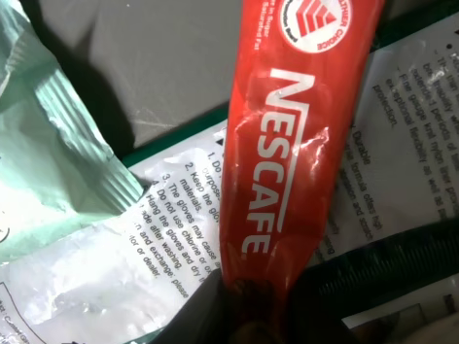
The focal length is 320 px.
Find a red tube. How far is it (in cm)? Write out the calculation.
Pixel: (305, 37)
Endpoints: (229, 124), (341, 153)
Size in the image = sqrt((341 - 229)^2 + (153 - 124)^2) = 116 px
Actual size: about 2.7 cm
Distance from the camera = focal length * actual size / size in the image = 320 * 2.7 / 116 = 7.4 cm
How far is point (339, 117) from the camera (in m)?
0.072
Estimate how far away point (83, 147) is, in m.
0.082
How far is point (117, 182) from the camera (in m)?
0.086
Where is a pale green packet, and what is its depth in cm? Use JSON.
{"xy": [35, 180], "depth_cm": 7.6}
